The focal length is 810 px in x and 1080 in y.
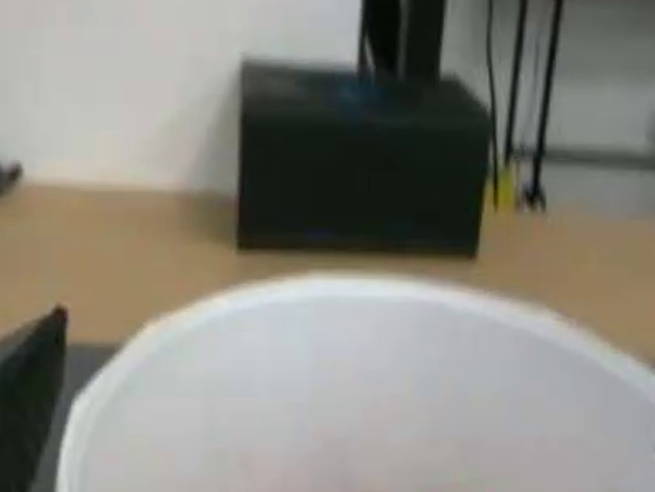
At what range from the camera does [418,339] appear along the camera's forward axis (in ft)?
1.202

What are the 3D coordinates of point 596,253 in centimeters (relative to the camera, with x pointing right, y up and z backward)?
(24.0, -0.6, -72.6)

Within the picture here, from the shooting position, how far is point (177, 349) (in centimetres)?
32.3

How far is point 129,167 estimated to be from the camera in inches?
29.85

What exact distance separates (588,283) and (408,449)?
13.97 inches

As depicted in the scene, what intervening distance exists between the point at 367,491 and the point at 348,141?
1.030 ft

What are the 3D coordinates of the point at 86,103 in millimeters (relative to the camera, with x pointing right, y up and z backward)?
(-219, 96, -739)

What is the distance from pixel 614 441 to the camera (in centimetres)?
31.7

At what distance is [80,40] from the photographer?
0.725 metres

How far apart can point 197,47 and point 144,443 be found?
47.6cm

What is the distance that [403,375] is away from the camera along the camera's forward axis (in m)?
0.366

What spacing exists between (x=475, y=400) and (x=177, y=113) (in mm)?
465

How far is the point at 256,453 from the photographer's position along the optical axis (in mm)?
350

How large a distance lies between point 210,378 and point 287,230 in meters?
0.324

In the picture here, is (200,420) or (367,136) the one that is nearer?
(200,420)

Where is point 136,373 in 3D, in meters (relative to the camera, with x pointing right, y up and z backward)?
(-0.073, -0.037, -0.302)

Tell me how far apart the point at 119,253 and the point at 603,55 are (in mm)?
2786

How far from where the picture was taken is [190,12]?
729 mm

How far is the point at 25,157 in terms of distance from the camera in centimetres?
74.6
